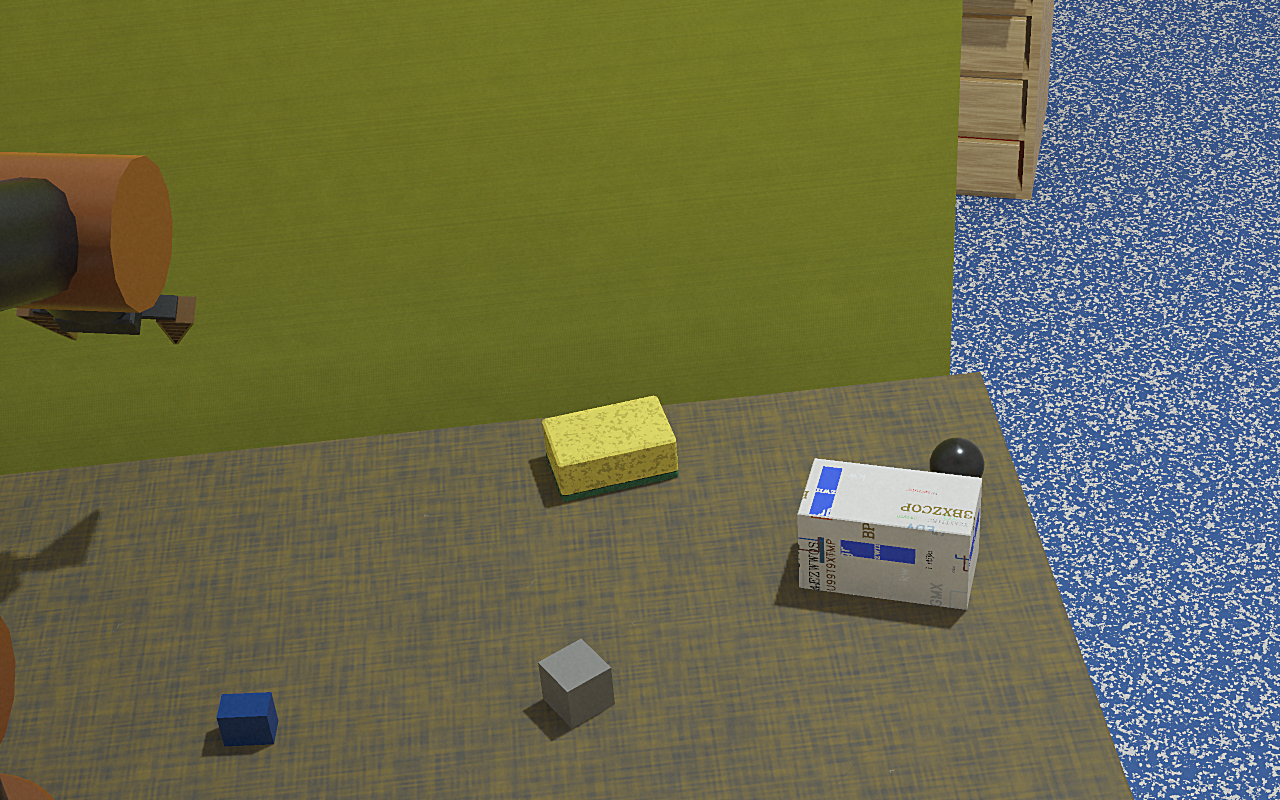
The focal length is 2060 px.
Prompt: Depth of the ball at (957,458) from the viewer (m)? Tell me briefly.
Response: Around 1.60 meters.

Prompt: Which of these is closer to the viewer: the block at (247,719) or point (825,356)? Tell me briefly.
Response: The block at (247,719) is nearer.

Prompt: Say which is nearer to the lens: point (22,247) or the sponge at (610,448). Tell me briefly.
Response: It's point (22,247).

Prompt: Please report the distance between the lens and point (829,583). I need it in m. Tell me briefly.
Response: Estimated at 1.54 meters.

